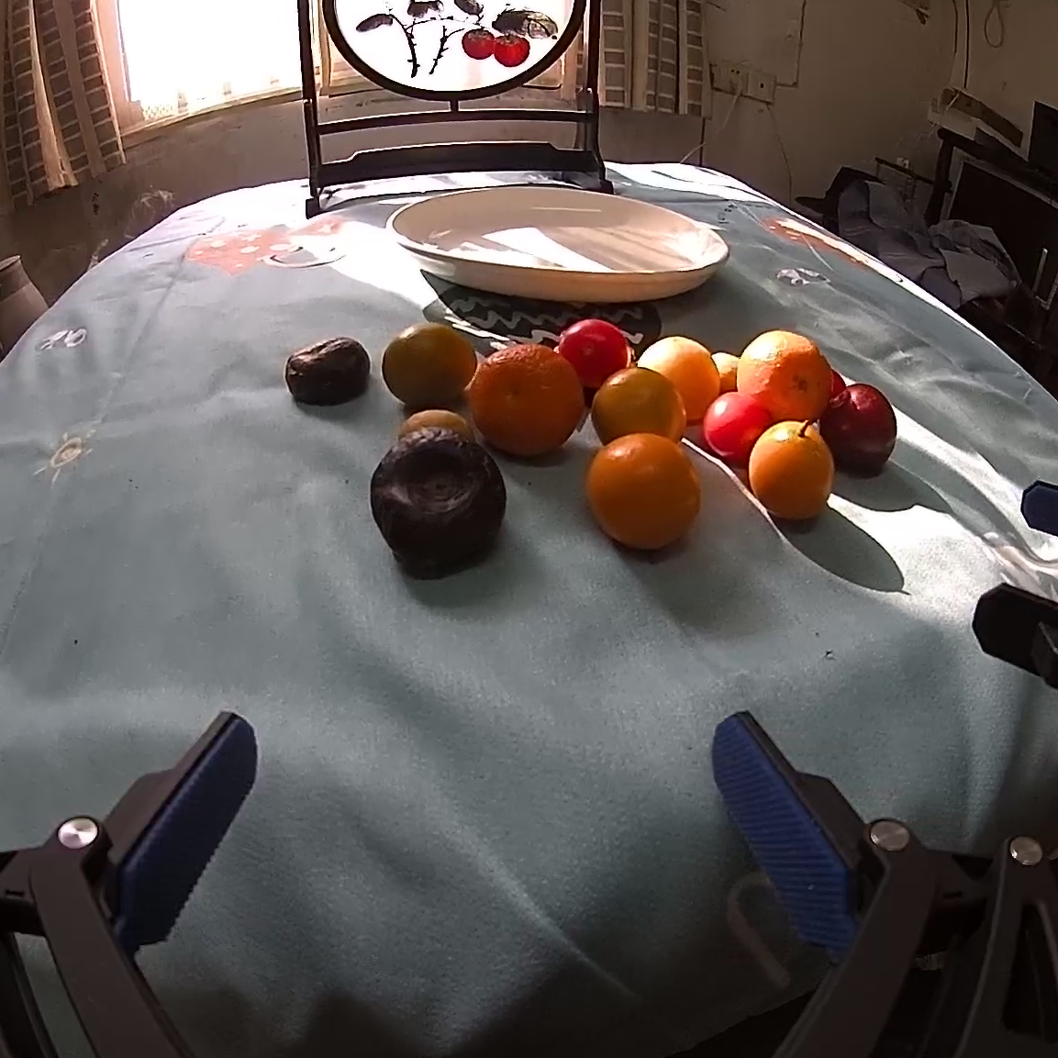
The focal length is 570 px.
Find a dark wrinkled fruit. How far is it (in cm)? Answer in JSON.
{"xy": [438, 496], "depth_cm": 17.8}
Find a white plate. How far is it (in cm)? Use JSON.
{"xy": [519, 239], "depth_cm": 41.1}
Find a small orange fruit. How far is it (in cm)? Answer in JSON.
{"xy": [637, 401], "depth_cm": 20.0}
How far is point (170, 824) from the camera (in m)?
0.07
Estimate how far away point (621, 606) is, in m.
0.17
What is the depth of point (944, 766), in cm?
11.1
